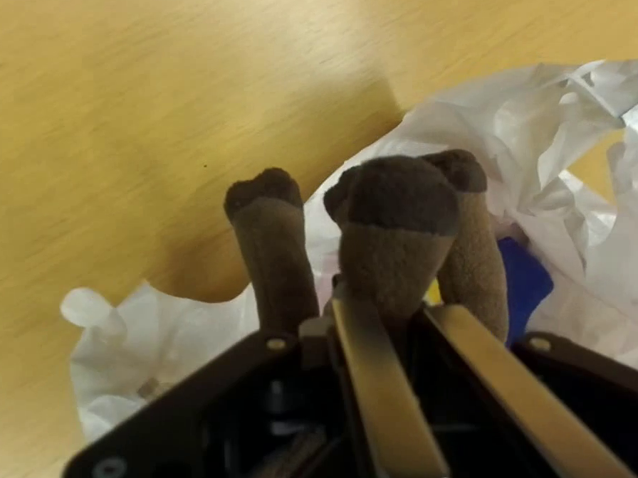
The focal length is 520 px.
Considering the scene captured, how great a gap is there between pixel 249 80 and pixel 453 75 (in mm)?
153

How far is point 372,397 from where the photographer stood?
3.69 inches

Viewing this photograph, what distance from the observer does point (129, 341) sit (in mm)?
297

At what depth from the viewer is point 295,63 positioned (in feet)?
1.080

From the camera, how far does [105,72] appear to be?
0.930 feet

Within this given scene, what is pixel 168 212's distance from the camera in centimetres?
32.0

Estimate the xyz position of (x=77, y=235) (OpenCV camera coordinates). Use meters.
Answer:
(-0.144, -0.002, 0.300)

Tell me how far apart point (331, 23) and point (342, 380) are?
0.926 feet

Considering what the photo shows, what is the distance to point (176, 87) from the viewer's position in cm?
30.2

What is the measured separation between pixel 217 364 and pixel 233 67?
0.804ft

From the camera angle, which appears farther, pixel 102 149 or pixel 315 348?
pixel 102 149

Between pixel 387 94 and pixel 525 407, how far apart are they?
0.980 ft

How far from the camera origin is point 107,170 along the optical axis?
11.73 inches

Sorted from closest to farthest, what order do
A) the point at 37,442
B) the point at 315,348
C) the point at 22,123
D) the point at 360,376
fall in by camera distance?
1. the point at 360,376
2. the point at 315,348
3. the point at 22,123
4. the point at 37,442

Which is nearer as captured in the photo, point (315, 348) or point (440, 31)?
point (315, 348)

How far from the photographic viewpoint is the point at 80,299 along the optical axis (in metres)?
0.305

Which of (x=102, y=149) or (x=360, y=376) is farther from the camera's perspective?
(x=102, y=149)

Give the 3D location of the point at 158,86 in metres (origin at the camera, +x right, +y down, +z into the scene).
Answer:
(-0.094, -0.089, 0.298)

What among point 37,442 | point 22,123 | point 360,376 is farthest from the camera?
point 37,442

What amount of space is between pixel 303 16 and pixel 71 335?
0.805 ft

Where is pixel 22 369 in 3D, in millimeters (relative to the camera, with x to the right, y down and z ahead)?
(-182, 80, 308)

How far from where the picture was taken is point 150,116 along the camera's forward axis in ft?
0.985

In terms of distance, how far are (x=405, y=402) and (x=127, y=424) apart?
0.160ft
